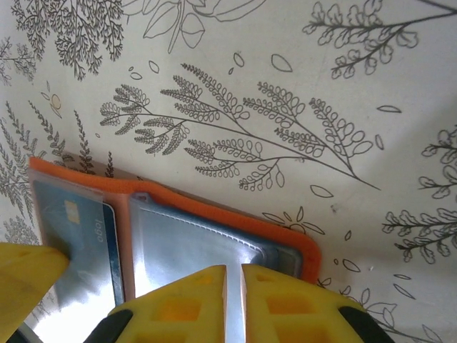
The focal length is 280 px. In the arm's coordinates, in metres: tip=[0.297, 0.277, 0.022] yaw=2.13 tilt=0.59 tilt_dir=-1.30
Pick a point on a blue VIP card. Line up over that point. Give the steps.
Blue VIP card: at (78, 224)
Where the gripper would land: (248, 263)
Offset right in the picture ≈ -0.082 m
Offset up in the picture ≈ 0.002 m
Picture right, in the arm's axes = (cos(yaw), sin(yaw)) = (cos(2.13), sin(2.13)) = (-0.531, 0.848)
Picture up, in the arm's axes = (-sin(yaw), cos(yaw)) = (-0.848, -0.531)
Move = offset right · picture right + offset up · picture up = -0.082 · (-0.531, 0.848) + 0.002 · (-0.848, -0.531) = (0.042, -0.071) m
Target = tip + move = (0.297, 0.277) + (0.042, -0.071) = (0.339, 0.206) m
Distance to move = √(0.042² + (-0.071)²) = 0.082 m
Lined up already (within 0.02 m)? 0.082 ≥ 0.02, so no
